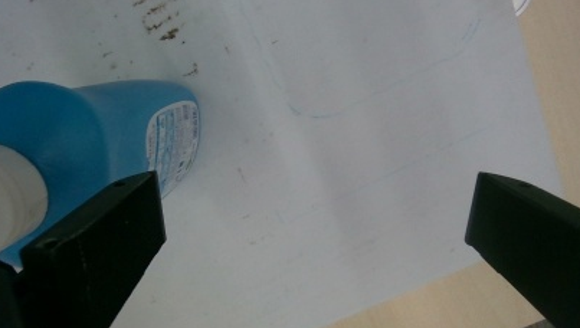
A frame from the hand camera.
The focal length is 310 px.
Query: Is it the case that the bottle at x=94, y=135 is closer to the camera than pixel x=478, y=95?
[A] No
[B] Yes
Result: B
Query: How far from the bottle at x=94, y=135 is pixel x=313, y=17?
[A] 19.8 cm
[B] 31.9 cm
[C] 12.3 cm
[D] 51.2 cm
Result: A
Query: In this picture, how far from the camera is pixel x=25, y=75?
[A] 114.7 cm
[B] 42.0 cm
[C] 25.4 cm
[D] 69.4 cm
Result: C
